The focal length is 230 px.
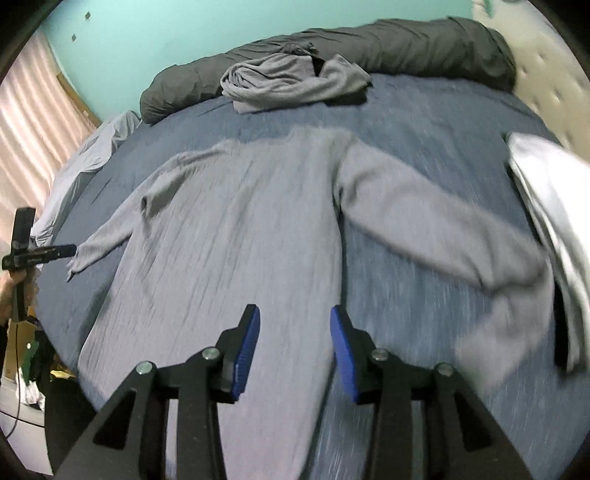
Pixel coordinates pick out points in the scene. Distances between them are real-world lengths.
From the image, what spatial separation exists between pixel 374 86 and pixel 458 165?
422 millimetres

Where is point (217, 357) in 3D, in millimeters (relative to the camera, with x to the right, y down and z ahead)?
(-29, 38, 74)

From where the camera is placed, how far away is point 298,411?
188 millimetres

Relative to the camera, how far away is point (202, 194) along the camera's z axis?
40.4cm

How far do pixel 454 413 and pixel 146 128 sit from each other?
1.421 metres

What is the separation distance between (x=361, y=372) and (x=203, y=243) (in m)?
0.315

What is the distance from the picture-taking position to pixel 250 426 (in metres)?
0.185

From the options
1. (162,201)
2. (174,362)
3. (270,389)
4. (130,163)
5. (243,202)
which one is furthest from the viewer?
(130,163)

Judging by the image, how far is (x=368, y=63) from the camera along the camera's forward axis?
0.546 metres

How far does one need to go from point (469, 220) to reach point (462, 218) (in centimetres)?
1.1

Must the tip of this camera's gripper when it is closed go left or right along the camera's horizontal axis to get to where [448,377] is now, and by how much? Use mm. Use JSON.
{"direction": "right", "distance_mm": 53}

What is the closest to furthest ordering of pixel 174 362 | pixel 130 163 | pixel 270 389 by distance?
1. pixel 270 389
2. pixel 174 362
3. pixel 130 163

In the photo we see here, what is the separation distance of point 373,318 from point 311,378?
0.092 m

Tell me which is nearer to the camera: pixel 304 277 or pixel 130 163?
pixel 304 277

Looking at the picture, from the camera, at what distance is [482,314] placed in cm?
18.5

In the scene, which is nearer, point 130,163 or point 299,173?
point 299,173

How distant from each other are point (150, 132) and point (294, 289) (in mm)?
1100

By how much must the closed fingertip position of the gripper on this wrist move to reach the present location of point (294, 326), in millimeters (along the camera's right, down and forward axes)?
(-3, 46, 113)

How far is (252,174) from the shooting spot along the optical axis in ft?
1.290

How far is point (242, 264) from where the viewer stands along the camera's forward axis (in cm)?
29.9

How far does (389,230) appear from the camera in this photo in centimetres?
25.6

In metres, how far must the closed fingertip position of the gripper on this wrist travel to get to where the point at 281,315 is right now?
0.129

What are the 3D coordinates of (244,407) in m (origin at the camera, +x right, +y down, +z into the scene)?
(-0.055, 0.168, 0.199)

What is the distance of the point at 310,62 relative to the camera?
537 millimetres

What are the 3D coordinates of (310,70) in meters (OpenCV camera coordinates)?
(0.046, -0.580, 0.556)

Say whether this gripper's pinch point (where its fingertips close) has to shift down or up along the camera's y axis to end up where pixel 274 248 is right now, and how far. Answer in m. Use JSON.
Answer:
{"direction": "up", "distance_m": 0.042}
